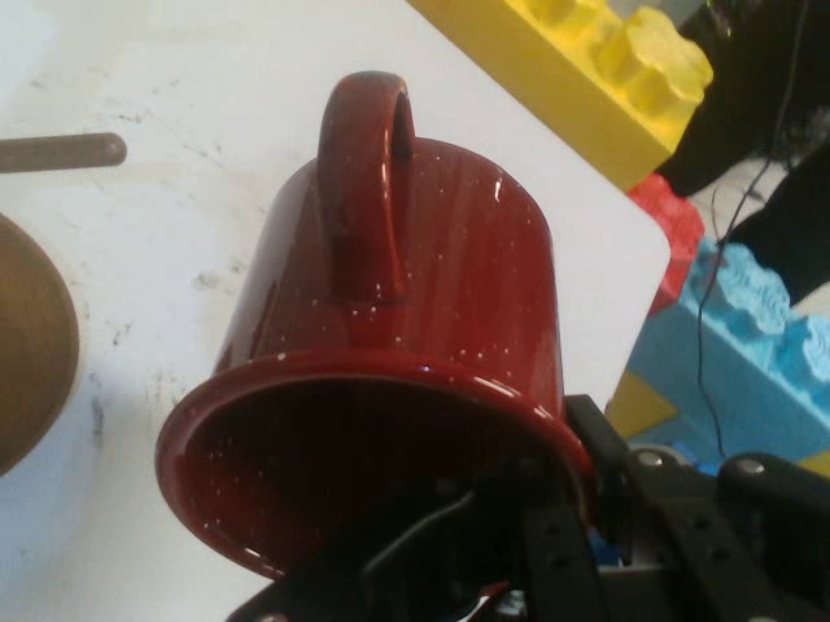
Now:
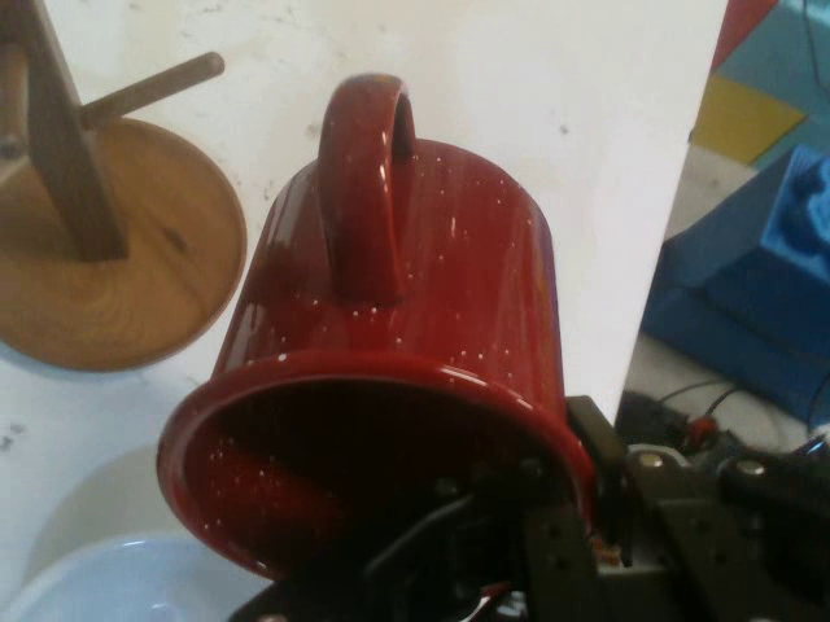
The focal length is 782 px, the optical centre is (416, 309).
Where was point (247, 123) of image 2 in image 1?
[124, 250]
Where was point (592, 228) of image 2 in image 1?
hidden
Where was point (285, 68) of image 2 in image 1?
[193, 205]
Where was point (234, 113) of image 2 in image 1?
[113, 233]
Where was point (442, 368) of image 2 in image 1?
moved
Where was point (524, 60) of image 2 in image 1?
hidden
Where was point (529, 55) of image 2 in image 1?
hidden
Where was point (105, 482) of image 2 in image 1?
out of view
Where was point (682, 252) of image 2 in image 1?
hidden
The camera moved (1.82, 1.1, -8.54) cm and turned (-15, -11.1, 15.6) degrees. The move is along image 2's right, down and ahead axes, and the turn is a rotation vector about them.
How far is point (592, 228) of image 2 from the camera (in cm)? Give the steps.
Match in image 1: hidden, so can't triangulate
Depth by eye ≈ 51.2 cm
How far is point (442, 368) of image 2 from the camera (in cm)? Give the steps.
Match in image 1: it moved, so can't triangulate
Depth by eye ≈ 13.1 cm
